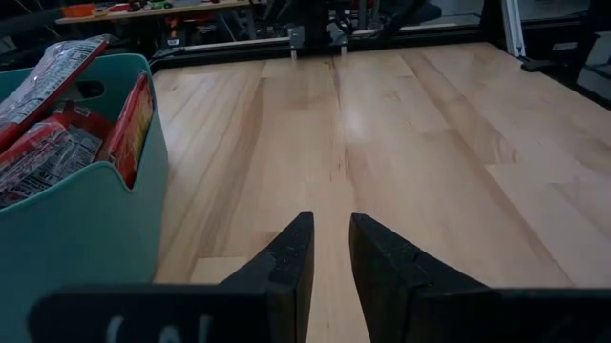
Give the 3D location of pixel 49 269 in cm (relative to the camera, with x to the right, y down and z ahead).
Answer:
(-13.3, 4.9, 15.7)

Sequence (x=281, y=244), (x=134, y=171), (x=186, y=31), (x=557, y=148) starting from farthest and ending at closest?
(x=186, y=31) → (x=557, y=148) → (x=134, y=171) → (x=281, y=244)

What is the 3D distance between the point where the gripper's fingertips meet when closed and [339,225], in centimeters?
16.4

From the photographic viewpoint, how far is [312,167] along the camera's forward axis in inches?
13.50

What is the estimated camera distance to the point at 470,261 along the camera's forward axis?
0.23m

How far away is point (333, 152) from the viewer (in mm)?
363

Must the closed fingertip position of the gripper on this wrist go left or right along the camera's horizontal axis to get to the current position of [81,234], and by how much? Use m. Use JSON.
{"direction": "left", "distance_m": 0.132}

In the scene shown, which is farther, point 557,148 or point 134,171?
point 557,148

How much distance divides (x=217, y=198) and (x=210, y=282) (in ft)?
0.33

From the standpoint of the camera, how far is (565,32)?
63.9cm

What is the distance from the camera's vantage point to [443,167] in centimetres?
32.4

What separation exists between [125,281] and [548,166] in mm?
390

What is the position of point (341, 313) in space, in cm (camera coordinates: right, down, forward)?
(2.2, 9.3, 20.6)

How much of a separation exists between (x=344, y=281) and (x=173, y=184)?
0.22 meters

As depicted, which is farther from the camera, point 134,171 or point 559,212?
point 559,212

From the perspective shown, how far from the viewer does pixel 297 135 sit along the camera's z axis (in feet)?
1.32

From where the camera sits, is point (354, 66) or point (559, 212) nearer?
point (559, 212)

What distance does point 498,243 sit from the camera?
0.790 ft

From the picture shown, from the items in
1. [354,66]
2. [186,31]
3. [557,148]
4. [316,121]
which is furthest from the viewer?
[186,31]

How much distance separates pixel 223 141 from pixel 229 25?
11.513 feet

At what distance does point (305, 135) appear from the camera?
40.2 cm

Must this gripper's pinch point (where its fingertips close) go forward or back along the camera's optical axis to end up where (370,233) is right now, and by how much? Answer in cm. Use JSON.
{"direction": "back", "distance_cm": 2.4}

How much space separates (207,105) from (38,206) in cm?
39.5

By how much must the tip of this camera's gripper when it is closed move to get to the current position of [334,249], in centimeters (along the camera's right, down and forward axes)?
(1.1, 4.1, 14.0)

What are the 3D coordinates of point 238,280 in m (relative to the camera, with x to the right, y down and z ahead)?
(-0.014, 0.021, 0.062)

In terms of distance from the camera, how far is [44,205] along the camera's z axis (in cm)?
14.1

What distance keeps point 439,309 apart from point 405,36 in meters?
0.73
